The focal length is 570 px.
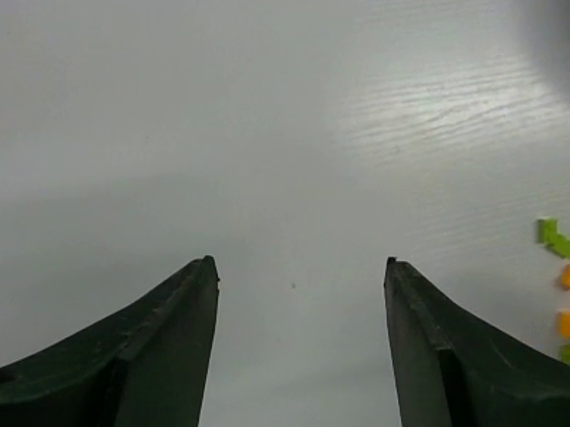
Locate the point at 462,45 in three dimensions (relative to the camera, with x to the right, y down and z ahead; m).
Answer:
(0.115, -0.109, 0.356)

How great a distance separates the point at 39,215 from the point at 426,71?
26.4cm

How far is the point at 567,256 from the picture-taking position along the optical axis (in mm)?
362

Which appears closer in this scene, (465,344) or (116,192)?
(465,344)

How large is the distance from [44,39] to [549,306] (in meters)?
0.37

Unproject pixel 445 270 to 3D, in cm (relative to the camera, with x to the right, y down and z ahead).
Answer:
(10.6, 3.8, 37.0)

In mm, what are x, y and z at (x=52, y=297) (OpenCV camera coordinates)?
(-149, 54, 374)

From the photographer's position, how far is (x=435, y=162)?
0.36 meters

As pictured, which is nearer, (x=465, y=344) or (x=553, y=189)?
(x=465, y=344)

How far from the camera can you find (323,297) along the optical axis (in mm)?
372

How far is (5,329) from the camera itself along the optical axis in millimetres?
377

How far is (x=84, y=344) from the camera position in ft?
0.30

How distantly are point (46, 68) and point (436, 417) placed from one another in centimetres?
35.0

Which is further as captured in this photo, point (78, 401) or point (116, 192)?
point (116, 192)

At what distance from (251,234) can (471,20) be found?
0.649 feet

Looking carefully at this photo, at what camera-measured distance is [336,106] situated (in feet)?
1.18

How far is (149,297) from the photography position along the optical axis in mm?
115

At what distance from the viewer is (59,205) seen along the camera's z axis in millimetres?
369

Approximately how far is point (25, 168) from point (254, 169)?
144 millimetres

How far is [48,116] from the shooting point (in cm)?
36.3
